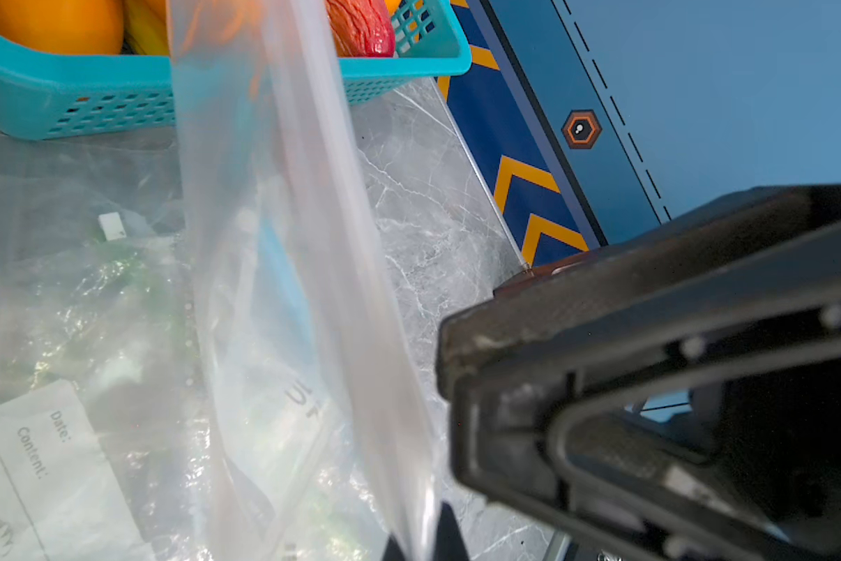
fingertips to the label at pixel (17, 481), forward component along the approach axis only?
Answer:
Looks like 75 millimeters.
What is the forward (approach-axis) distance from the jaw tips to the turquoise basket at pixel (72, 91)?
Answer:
Around 114 millimeters forward.
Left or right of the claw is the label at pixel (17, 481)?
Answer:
Left, I think.
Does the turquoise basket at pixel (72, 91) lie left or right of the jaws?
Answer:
That's left.
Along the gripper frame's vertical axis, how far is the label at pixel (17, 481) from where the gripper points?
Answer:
It's 79 millimeters down in the gripper's frame.
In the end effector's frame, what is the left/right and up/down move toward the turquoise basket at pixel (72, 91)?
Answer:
Shift 127 millimeters left and 63 millimeters up.
